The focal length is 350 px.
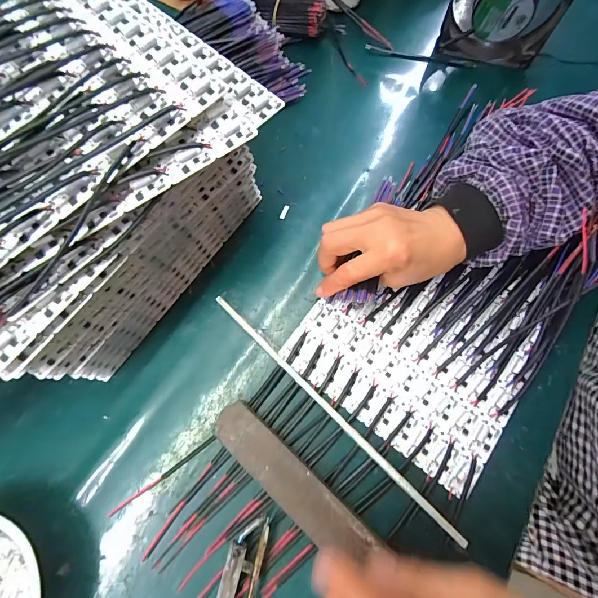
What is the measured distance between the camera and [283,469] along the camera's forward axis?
0.292 m

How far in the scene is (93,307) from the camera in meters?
0.268

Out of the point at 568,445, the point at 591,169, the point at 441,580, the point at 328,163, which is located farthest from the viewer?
the point at 328,163

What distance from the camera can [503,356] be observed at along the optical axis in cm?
32.2

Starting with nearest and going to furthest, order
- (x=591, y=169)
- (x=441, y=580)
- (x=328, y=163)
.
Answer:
(x=441, y=580)
(x=591, y=169)
(x=328, y=163)

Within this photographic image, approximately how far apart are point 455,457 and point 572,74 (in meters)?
0.485

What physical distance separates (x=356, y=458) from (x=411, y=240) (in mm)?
192

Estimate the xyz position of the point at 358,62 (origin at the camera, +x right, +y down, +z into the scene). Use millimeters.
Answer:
(78, -311, 431)

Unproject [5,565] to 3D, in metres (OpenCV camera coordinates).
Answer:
(-0.235, 0.211, 0.292)

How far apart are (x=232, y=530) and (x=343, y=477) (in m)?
0.099

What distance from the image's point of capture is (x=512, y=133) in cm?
29.7

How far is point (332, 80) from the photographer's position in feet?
1.400

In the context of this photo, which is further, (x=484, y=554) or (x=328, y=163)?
(x=328, y=163)

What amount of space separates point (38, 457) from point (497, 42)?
26.20 inches

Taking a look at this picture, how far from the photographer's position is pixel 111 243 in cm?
23.3

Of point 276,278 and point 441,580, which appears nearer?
point 441,580

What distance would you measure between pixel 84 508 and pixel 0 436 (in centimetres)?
10.3

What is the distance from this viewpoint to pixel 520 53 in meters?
0.408

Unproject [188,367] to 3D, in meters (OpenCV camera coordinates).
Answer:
(-0.107, 0.065, 0.341)

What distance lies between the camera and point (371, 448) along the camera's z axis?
0.297 m

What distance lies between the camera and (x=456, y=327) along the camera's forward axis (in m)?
0.333

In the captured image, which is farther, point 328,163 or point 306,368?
point 328,163

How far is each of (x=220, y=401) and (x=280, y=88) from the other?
0.375 meters
